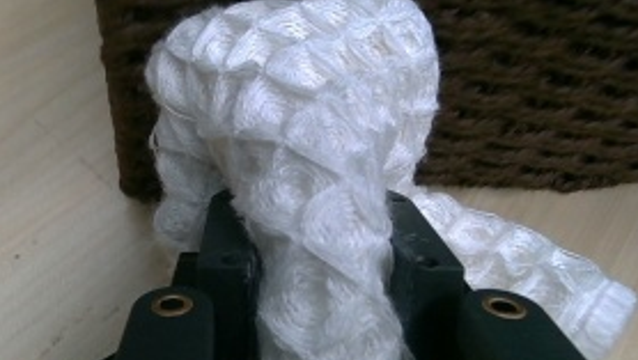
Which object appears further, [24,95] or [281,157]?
[24,95]

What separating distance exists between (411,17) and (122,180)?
12.0 centimetres

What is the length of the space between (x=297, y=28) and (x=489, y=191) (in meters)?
0.16

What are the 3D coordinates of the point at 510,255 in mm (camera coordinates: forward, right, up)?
(102, 37, -15)

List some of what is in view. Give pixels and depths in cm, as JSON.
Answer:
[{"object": "white waffle-weave cloth", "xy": [317, 168], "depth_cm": 7.8}]

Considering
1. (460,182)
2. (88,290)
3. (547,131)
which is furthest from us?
(460,182)

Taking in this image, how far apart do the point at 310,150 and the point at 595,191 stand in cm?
20.7

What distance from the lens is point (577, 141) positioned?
0.20 m

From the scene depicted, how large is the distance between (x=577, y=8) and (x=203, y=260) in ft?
0.40

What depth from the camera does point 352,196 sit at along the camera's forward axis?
0.08m

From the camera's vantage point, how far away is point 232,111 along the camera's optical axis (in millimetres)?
81

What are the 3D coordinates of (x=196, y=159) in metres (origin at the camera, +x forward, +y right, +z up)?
(0.095, -0.024, 0.004)

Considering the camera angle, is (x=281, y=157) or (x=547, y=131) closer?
(x=281, y=157)

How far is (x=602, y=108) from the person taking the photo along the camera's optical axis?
7.28 inches

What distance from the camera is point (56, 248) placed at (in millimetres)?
168

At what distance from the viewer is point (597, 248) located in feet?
0.74

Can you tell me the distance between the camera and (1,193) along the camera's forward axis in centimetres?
17.3

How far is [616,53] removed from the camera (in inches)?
6.28
